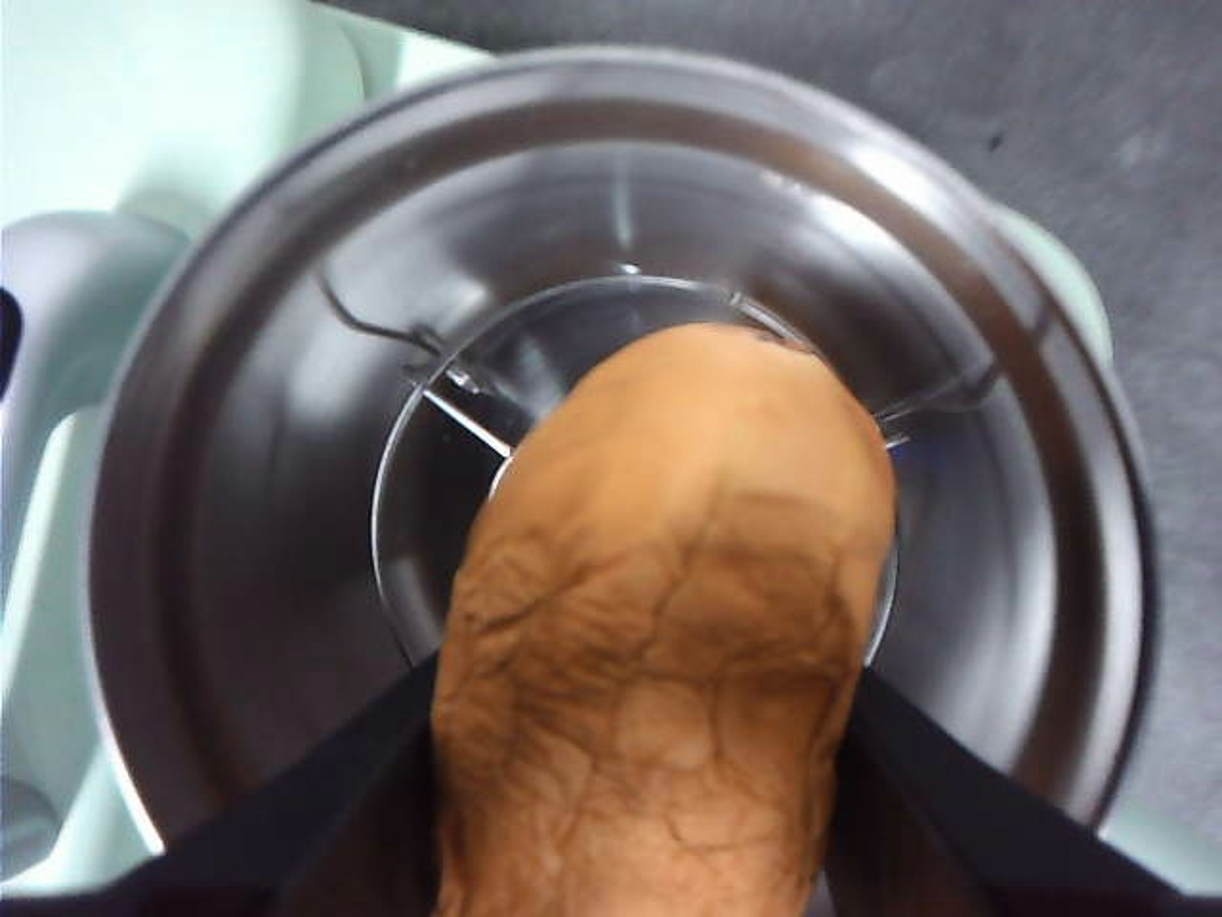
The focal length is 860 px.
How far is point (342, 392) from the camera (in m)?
0.15
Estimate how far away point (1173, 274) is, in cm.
24.0
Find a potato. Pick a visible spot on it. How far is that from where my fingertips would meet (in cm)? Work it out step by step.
Where the fingertips would meet: pixel (633, 662), depth ≈ 12.3 cm
Potato: pixel (669, 633), depth ≈ 8.5 cm
Ahead = object depth − fingertip depth = 8.5 − 12.3 = -3.8 cm
Right of the fingertips ≈ 0.3 cm
Down from the fingertips ≈ -1.2 cm
Total distance = √(ahead² + right² + down²) = √((-3.8)² + 0.3² + (-1.2)²) = 4.0 cm
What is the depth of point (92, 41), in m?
0.17
